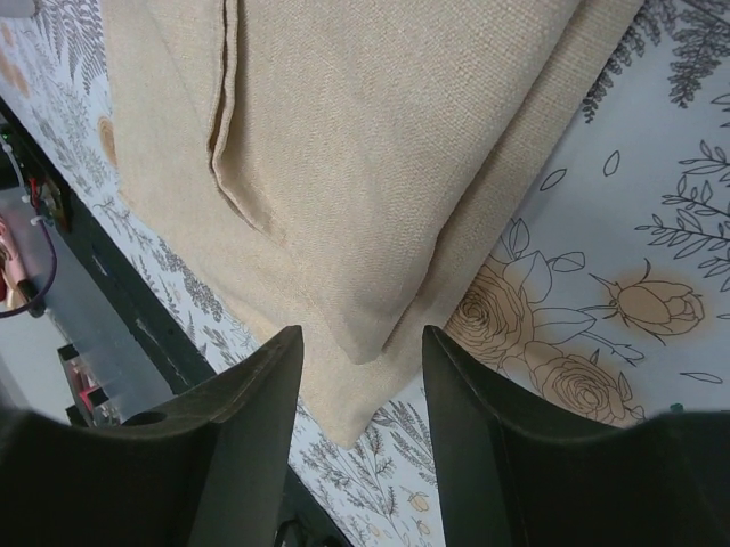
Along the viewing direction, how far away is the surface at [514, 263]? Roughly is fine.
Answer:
Approx. 5 inches
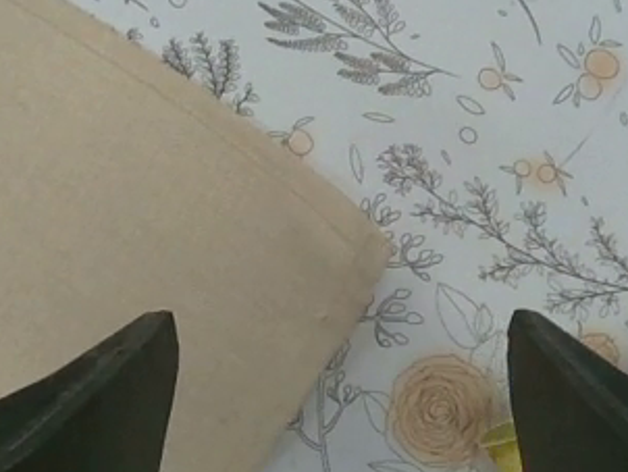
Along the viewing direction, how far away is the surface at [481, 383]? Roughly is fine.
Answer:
Approx. 11 inches
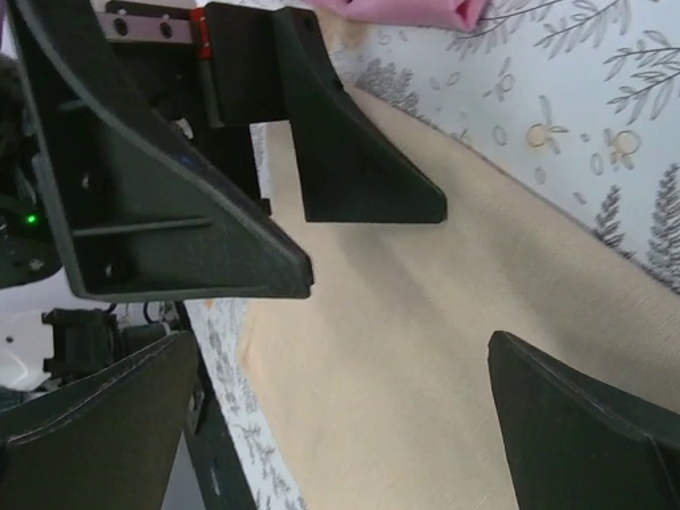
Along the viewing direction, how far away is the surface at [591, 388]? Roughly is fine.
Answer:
Approx. 4 inches
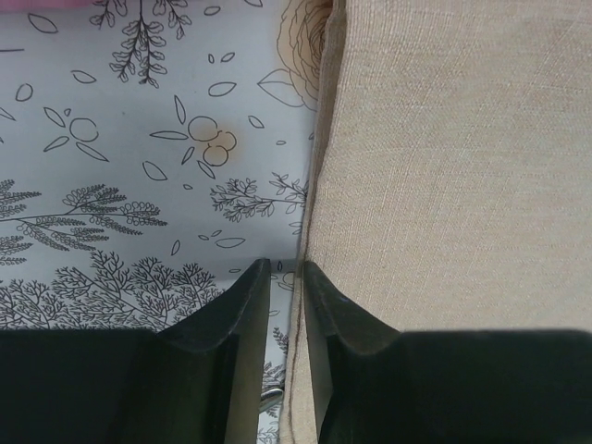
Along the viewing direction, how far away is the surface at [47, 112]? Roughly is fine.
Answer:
Approx. 4 inches
